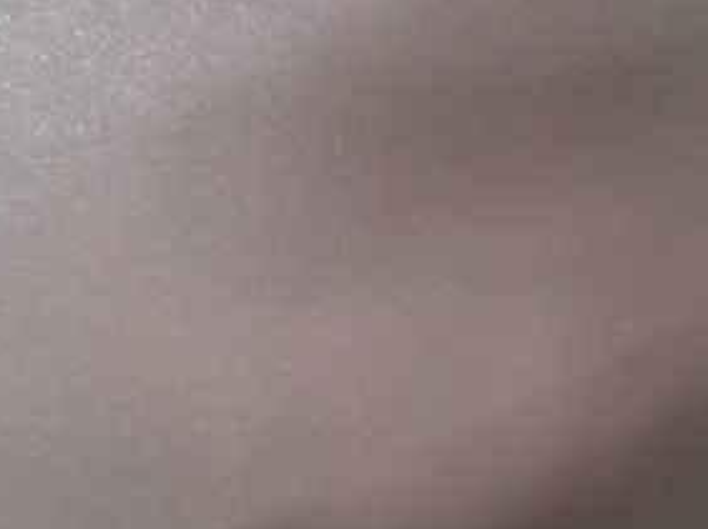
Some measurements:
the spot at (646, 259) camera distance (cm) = 13.4
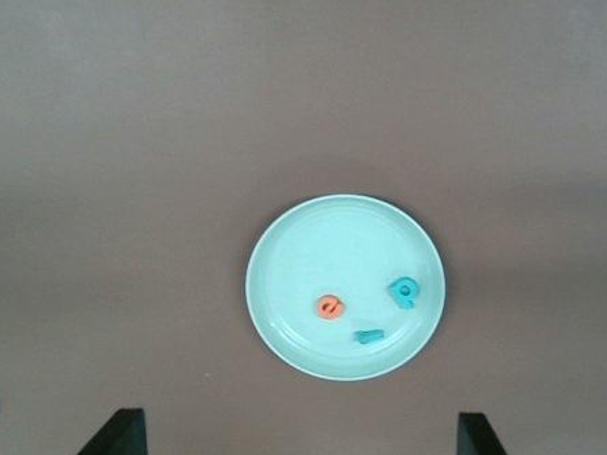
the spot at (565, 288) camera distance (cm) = 53.1
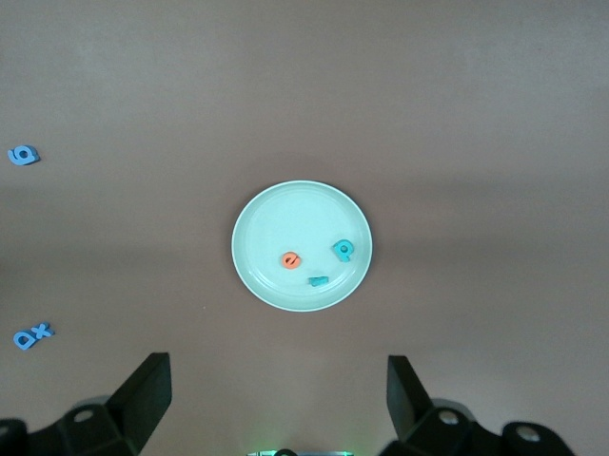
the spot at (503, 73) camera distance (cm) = 47.4
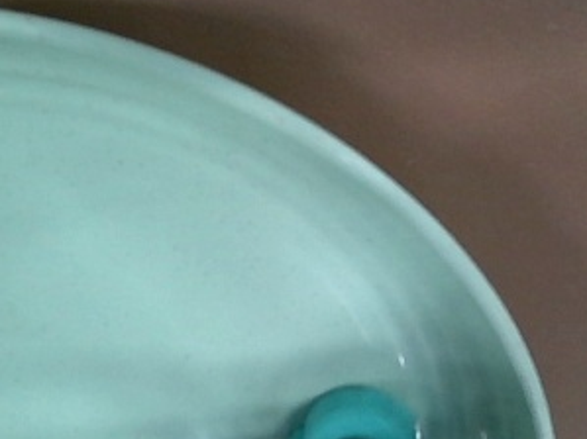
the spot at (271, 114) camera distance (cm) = 10.5
